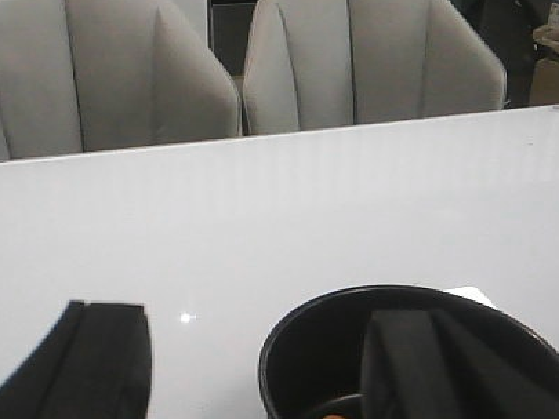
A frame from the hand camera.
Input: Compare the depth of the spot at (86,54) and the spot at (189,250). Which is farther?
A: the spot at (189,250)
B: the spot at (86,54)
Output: B
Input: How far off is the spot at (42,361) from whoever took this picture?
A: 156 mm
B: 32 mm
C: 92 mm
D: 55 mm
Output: C
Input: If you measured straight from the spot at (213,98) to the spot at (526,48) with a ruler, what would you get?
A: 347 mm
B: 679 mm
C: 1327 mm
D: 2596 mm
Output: C
